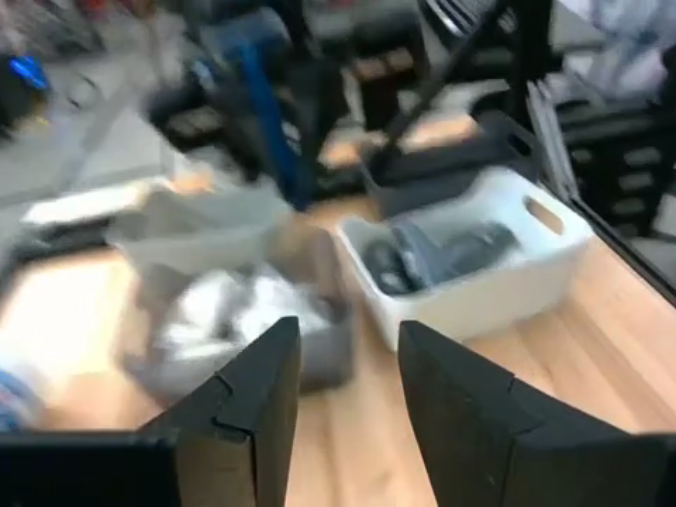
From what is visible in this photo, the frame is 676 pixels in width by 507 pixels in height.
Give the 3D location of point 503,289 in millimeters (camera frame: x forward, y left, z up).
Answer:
(386, -136, -30)

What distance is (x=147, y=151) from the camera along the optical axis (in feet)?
9.554

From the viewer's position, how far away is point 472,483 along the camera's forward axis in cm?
7.1

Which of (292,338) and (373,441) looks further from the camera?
(373,441)

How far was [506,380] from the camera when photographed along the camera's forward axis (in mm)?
75

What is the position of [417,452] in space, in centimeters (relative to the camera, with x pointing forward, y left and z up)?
(34.5, -5.9, -15.0)

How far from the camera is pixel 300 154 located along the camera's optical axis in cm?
27.7

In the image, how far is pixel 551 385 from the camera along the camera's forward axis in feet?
1.232

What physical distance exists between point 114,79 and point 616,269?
15.305 ft

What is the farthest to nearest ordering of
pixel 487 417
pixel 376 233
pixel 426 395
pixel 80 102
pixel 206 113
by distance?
pixel 80 102 > pixel 376 233 > pixel 206 113 > pixel 426 395 > pixel 487 417

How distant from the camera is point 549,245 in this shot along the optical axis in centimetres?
44.4

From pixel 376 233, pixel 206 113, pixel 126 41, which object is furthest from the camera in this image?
pixel 126 41

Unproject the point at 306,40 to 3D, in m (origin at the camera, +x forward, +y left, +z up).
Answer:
(0.285, 0.020, 0.134)

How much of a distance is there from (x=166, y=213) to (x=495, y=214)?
39.8 centimetres

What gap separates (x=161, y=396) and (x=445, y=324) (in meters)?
0.245

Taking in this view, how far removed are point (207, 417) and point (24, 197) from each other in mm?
3214

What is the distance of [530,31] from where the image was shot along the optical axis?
1.786ft

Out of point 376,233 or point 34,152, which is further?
point 34,152

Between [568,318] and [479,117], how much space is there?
0.978 feet

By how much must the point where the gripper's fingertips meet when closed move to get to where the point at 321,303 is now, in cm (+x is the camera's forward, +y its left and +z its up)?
(29.4, 1.8, -2.4)

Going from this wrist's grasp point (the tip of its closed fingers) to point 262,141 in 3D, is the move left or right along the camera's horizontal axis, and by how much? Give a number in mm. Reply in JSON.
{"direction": "left", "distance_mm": 49}

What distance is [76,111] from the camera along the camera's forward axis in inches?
147.29

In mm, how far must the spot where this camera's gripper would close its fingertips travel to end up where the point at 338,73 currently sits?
214

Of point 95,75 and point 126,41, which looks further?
point 126,41

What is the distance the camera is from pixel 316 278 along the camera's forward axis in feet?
1.421

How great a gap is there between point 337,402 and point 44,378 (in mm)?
260

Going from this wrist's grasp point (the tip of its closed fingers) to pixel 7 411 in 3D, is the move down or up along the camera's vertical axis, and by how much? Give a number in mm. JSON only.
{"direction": "down", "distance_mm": 107}
